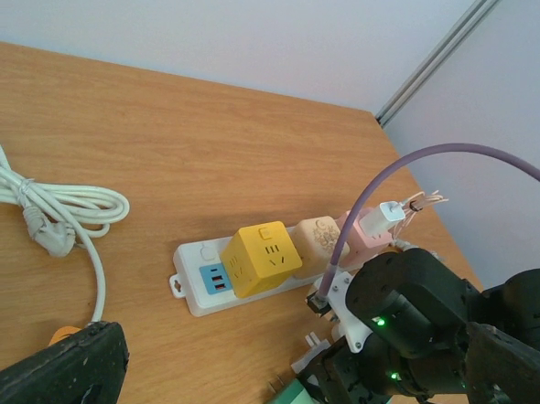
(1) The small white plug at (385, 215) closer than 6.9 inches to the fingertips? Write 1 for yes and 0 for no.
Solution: 0
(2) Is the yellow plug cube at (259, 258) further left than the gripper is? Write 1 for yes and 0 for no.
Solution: 1
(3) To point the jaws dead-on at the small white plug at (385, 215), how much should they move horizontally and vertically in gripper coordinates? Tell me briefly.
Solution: You'd move 4.4 inches right and 4.7 inches down.
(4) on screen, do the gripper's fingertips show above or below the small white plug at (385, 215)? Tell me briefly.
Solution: The gripper's fingertips appear below the small white plug at (385, 215) in the camera image.
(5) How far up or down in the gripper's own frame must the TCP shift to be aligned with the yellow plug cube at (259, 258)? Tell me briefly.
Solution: Move 4.9 inches down.
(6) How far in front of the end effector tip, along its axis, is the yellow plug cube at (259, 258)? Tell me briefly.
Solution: Looks like 9.4 inches.
